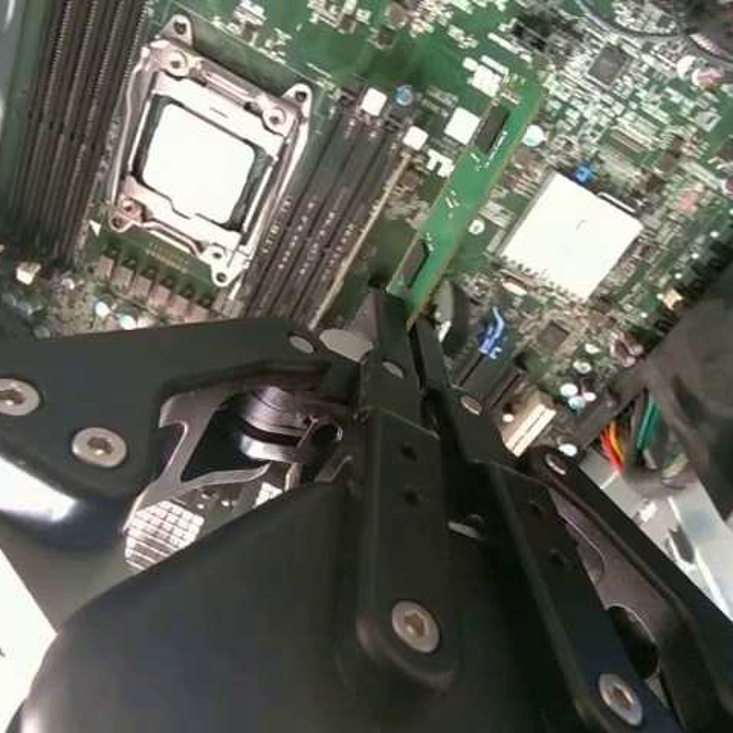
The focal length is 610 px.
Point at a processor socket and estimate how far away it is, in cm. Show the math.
Position in the image: (211, 145)
Endpoints: (126, 112), (283, 194)
Size in pixels = √((283 − 126)² + (194 − 112)²) = 177 px
Physical size ≈ 7.7 cm
Depth = focal length × physical size ÷ size in pixels = 610 × 7.7 ÷ 177 = 26.5 cm
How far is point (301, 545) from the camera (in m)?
0.08
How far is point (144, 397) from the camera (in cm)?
8.5
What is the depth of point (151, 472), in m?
0.08
